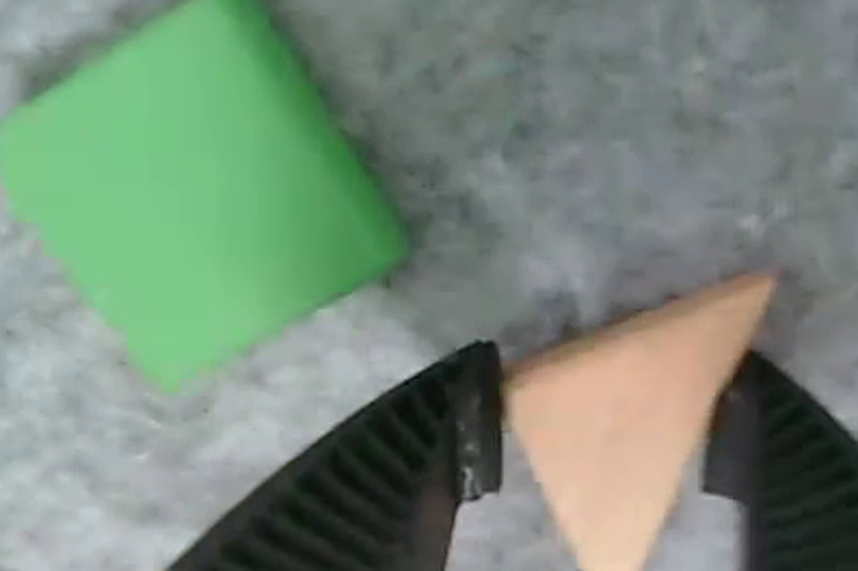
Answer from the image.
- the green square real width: 3.6cm
